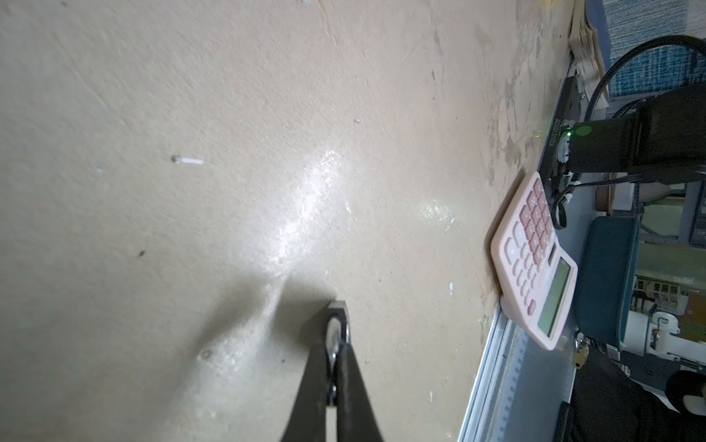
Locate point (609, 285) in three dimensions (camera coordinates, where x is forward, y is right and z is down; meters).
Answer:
(0.533, 0.470, 0.110)

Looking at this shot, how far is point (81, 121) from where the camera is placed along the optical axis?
2.65 inches

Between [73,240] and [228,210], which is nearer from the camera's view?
[73,240]

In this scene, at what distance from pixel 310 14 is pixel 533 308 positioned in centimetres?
32.8

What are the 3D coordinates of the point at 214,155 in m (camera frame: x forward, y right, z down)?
(0.092, -0.050, -0.022)

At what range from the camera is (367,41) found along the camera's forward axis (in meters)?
0.133

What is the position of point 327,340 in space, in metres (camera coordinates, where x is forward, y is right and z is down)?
(0.099, -0.010, 0.040)

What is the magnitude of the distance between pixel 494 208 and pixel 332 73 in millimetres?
213

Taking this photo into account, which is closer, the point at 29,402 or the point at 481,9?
the point at 29,402

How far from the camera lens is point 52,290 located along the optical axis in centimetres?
6.8

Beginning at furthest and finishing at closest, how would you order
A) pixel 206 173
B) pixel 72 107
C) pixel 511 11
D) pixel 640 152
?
pixel 640 152
pixel 511 11
pixel 206 173
pixel 72 107

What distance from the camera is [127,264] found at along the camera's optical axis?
79 mm

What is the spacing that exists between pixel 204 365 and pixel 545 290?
1.148 feet

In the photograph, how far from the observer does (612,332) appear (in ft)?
1.754

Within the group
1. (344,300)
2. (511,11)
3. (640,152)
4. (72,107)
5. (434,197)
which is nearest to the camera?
(72,107)

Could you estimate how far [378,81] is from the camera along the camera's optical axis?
0.142 meters

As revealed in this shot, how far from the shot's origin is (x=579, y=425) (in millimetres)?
636

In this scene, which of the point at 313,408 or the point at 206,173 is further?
the point at 206,173

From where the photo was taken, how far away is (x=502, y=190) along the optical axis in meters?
0.276

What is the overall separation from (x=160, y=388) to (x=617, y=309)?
2.270 ft

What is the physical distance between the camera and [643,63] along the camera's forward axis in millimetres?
539

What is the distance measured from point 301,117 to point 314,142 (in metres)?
0.011

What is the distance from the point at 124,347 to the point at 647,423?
3.632 feet
